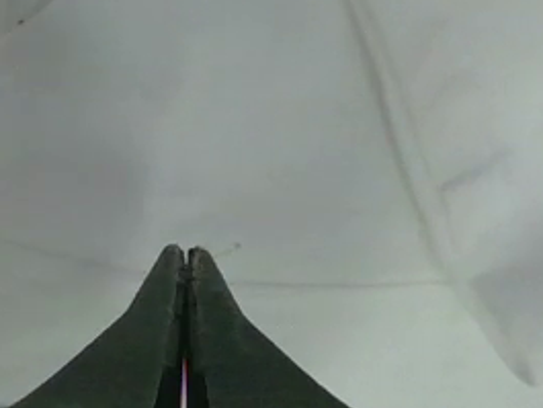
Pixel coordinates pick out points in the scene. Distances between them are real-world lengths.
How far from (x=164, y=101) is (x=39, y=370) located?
72 millimetres

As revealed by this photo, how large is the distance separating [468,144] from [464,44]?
26 mm

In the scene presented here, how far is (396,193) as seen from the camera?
20.4cm

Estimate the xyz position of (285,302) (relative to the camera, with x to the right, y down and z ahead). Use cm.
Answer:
(0.3, 2.5, 20.6)

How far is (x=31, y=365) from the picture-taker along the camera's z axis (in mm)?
190

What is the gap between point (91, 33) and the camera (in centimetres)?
16.5

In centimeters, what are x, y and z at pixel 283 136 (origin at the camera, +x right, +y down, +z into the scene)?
(0.3, -1.6, 18.8)

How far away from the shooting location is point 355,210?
202 millimetres

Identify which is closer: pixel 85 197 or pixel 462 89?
pixel 85 197

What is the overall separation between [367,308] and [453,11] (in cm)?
7.8

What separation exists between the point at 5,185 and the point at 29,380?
0.051 metres

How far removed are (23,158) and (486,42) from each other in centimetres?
11.3

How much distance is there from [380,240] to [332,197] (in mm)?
19

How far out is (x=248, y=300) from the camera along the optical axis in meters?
0.202

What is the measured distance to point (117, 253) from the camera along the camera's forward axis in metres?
0.186

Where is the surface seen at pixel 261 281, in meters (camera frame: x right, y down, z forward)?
(-0.003, 0.019, 0.201)

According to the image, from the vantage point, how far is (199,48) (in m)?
0.174

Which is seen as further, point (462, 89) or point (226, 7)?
point (462, 89)

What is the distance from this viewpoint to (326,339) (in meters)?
0.214

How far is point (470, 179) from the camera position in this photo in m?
0.210
